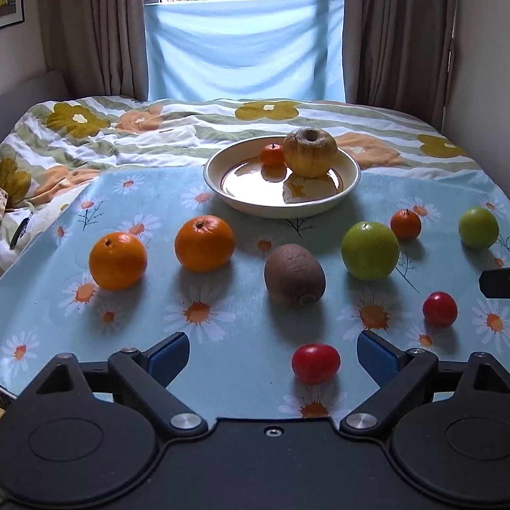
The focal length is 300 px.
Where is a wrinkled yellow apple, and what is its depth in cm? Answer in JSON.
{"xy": [309, 151], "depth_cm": 34.6}
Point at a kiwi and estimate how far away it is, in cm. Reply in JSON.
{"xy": [294, 275], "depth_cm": 23.6}
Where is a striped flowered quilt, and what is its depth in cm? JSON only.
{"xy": [158, 127], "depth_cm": 106.8}
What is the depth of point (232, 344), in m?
0.232
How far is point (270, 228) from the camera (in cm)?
32.9
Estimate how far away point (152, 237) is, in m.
0.322
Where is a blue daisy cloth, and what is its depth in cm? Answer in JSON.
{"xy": [238, 342], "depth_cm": 23.3}
